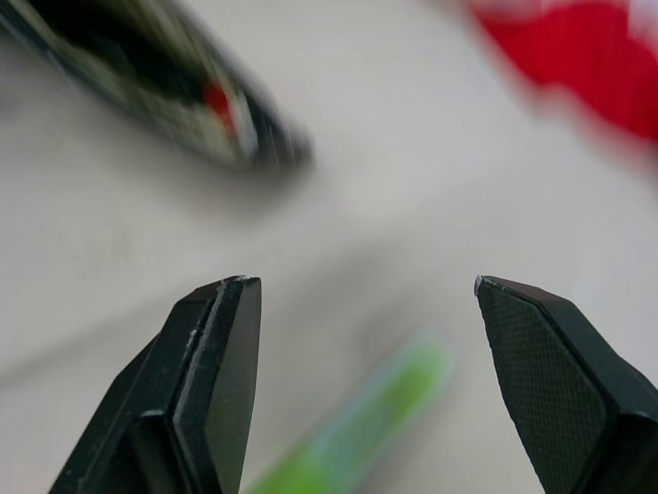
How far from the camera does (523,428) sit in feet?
0.26

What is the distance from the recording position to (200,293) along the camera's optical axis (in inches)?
3.10

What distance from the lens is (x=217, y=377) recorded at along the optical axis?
0.202 feet

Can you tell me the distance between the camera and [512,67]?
15.88 inches

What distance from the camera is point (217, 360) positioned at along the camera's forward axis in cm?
6.3

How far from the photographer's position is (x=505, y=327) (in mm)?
89

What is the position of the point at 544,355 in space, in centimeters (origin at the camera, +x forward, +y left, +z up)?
(7.2, -3.9, -1.9)

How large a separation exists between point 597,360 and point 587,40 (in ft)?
1.62

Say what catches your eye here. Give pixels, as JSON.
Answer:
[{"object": "highlighter", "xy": [354, 427]}]

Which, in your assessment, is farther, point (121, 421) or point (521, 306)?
point (521, 306)

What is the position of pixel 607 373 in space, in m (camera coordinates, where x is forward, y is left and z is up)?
(0.061, -0.043, -0.019)

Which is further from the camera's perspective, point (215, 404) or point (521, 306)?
point (521, 306)

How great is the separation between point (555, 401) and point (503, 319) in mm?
24

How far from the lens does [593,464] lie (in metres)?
0.06

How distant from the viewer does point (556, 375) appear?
0.222 ft
